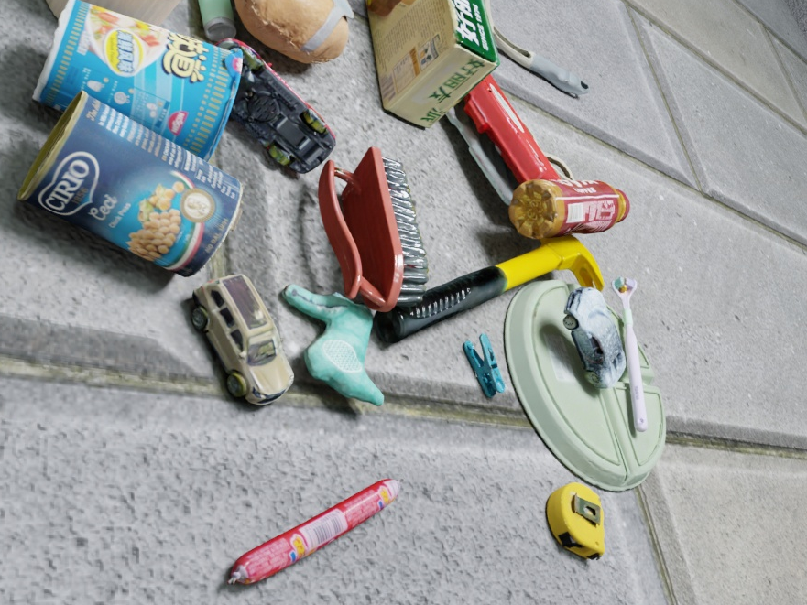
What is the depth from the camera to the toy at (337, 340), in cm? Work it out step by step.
Edges: (286, 286), (382, 404)
True span across the line of sight ≈ 11.3 cm
Span in pixels = √((382 − 286)² + (404 − 286)²) = 152 px
Focal length ≈ 840 px
Distance = focal length × true span / span in pixels = 840 × 11.3 / 152 = 62.4 cm
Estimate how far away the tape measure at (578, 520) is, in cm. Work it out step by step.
Edges: (578, 482), (579, 556)
True span across the line of sight ≈ 6.3 cm
Span in pixels = √((579 − 578)² + (556 − 482)²) = 74 px
Distance = focal length × true span / span in pixels = 840 × 6.3 / 74 = 71.5 cm
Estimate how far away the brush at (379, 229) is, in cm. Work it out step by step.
Edges: (367, 149), (411, 305)
True span across the line of sight ≈ 12.9 cm
Span in pixels = √((411 − 367)² + (305 − 149)²) = 162 px
Distance = focal length × true span / span in pixels = 840 × 12.9 / 162 = 66.9 cm
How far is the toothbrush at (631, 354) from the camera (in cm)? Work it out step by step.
Edges: (623, 277), (646, 430)
True span across the line of sight ≈ 16.3 cm
Span in pixels = √((646 − 623)² + (430 − 277)²) = 155 px
Distance = focal length × true span / span in pixels = 840 × 16.3 / 155 = 88.3 cm
